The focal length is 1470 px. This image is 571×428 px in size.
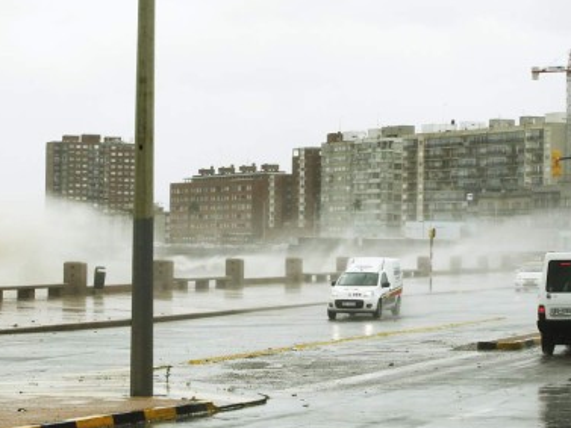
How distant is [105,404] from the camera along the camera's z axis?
18752 mm

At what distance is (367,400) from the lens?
2076 centimetres

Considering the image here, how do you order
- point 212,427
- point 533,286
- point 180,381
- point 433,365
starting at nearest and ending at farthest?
point 212,427 → point 180,381 → point 433,365 → point 533,286

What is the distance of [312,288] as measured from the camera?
73.2 meters

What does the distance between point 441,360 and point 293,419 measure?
430 inches

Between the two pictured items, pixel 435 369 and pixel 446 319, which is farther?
pixel 446 319

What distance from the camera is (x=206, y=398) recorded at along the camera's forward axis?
66.2 ft

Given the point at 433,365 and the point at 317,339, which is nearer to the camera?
the point at 433,365

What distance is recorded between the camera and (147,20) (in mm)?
19264

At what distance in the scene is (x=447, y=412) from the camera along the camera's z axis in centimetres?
1897

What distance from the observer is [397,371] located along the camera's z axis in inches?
1028

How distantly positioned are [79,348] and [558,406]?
14398mm

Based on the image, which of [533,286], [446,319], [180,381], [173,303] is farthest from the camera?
[533,286]

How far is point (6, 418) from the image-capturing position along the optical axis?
16916 millimetres

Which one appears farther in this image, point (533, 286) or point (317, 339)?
point (533, 286)

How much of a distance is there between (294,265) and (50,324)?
37.6m

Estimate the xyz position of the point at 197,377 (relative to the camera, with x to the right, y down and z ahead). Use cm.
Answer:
(-145, 269, 2420)

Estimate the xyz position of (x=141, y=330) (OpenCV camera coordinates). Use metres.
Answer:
(-1.91, 1.54, 19.47)

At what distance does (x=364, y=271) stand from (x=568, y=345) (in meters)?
15.9

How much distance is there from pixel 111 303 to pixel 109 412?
34.1 metres

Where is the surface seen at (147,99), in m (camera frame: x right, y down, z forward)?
(-1.81, -1.51, 19.29)

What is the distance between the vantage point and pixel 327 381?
23.9 meters

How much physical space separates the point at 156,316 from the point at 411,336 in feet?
34.8
